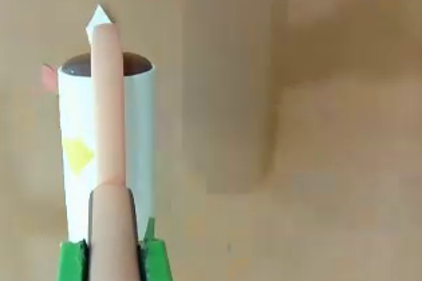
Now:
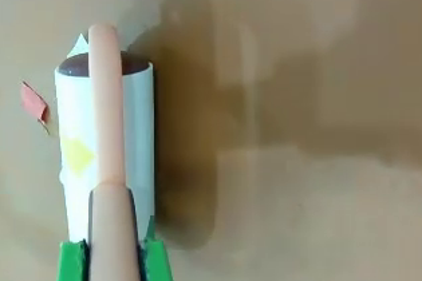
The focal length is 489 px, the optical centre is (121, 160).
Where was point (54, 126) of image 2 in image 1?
hidden
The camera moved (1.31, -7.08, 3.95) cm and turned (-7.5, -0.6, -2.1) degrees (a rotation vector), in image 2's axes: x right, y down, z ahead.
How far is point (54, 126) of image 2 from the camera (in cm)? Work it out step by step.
In image 1: hidden, so can't triangulate
Depth ≈ 30.9 cm
